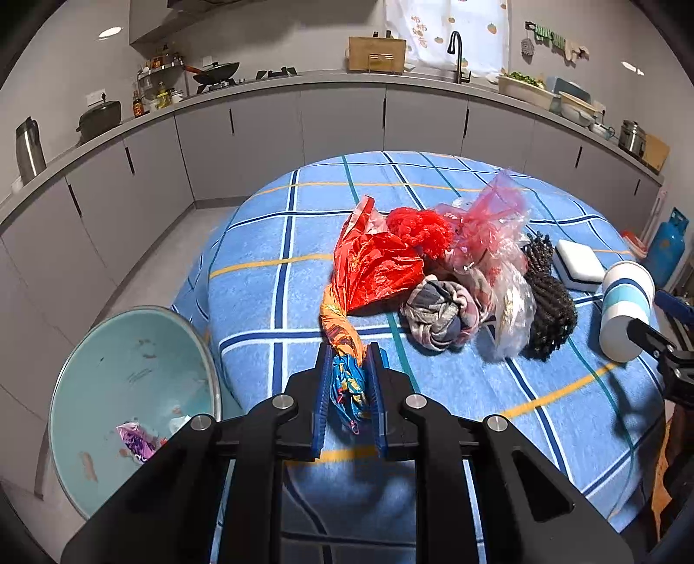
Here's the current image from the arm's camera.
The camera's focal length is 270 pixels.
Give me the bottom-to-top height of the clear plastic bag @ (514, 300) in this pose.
3.9 centimeters
